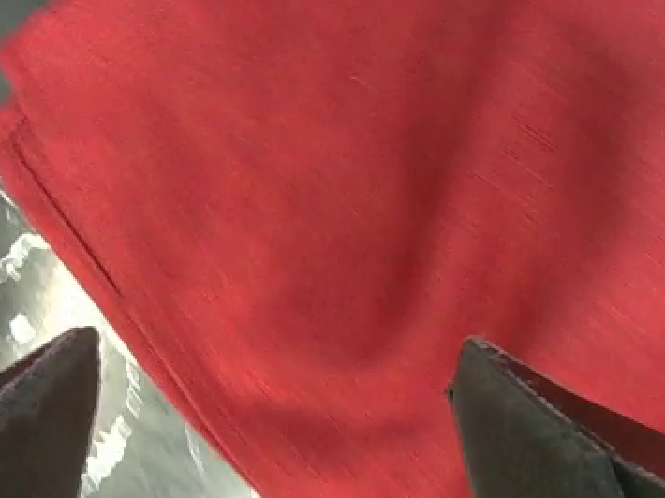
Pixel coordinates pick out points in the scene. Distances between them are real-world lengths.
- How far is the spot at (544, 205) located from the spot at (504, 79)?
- 1.5 in
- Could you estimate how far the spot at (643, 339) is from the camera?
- 8.6 in
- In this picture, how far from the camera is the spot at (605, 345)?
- 8.6 in
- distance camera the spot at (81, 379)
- 5.3 in
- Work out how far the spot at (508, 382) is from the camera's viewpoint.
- 4.6 in
